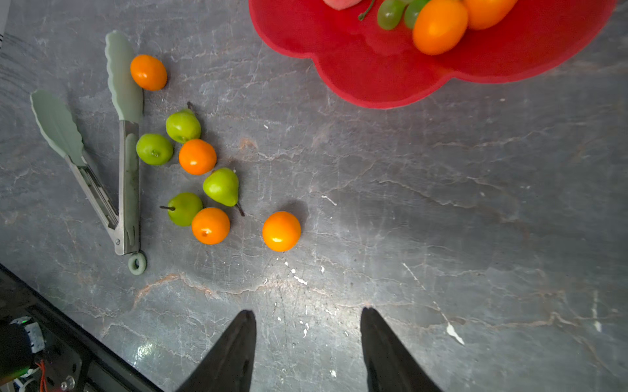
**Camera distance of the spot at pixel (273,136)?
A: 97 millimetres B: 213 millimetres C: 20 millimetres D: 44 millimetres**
B

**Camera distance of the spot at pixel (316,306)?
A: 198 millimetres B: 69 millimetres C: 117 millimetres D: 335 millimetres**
A

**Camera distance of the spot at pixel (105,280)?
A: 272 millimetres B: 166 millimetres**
A

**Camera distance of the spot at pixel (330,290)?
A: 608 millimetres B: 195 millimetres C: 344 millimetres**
B

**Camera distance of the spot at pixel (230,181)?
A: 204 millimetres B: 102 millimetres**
A

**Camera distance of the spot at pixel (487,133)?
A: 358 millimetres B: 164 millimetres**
B

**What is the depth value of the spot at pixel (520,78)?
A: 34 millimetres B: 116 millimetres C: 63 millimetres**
B

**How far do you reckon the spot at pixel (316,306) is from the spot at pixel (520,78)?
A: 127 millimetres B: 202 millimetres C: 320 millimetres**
B

